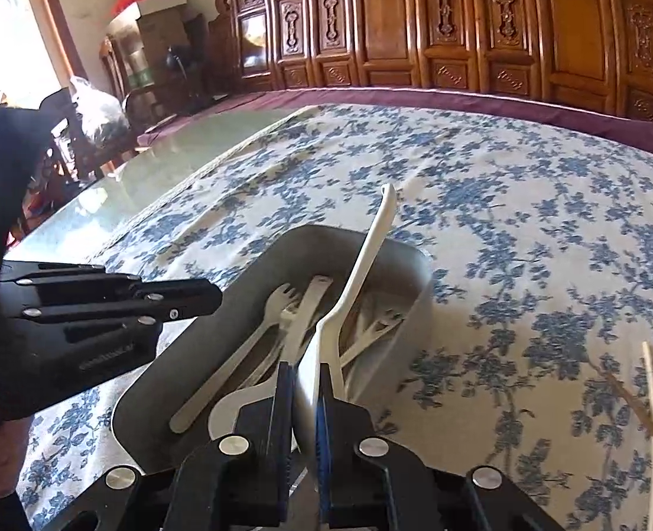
Compute the depth of the floral tablecloth at pixel (541, 217) in camera coordinates. About 32.5 centimetres.
Let me know how far beyond the metal tray at pixel (416, 265) the spot at pixel (353, 116) sits along the viewing direction. About 41.4 centimetres.
Which is the more faraway one, the spot at pixel (528, 141) or the spot at pixel (210, 334)? The spot at pixel (528, 141).
Does the spot at pixel (5, 188) fall at a range of less than 3.9 centimetres from the camera? Nope.
how far apart the floral tablecloth at pixel (541, 217) and the metal tray at pixel (416, 265) About 18.8 centimetres.
Is the spot at pixel (216, 470) or the spot at pixel (197, 63) the nearer one? The spot at pixel (216, 470).
Camera-to-spot at pixel (257, 6) range? About 142.9 centimetres.
